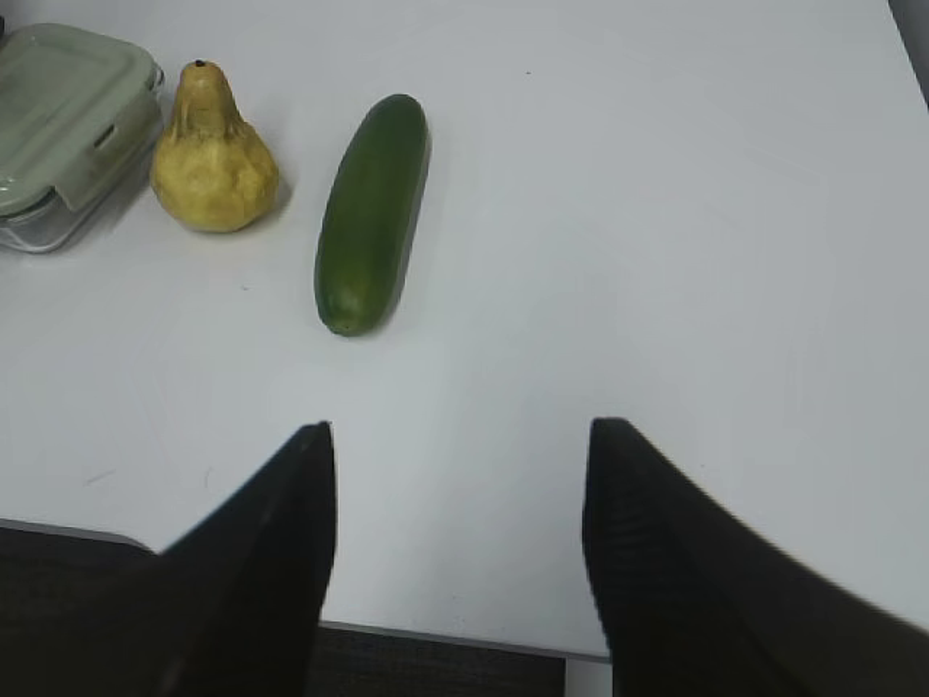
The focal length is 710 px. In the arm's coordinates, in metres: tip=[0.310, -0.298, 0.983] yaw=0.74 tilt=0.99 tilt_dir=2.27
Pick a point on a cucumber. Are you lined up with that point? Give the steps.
Cucumber: at (373, 211)
Going straight down, the gripper lands at: (425, 655)
Error right in the image ≈ -0.031 m
Error up in the image ≈ 0.217 m
Image right, in the arm's axes = (cos(yaw), sin(yaw)) = (cos(0.74), sin(0.74)) = (0.738, 0.674)
Image up, in the arm's axes = (-sin(yaw), cos(yaw)) = (-0.674, 0.738)
Move = error right · image right + error up · image up = -0.031 · (0.738, 0.674) + 0.217 · (-0.674, 0.738) = (-0.169, 0.139) m
New position = tip + move = (0.310, -0.298) + (-0.169, 0.139) = (0.141, -0.159) m
Length of the move = √((-0.169)² + 0.139²) = 0.219 m
Lined up (within 0.02 m)? 0.219 ≥ 0.02, so no
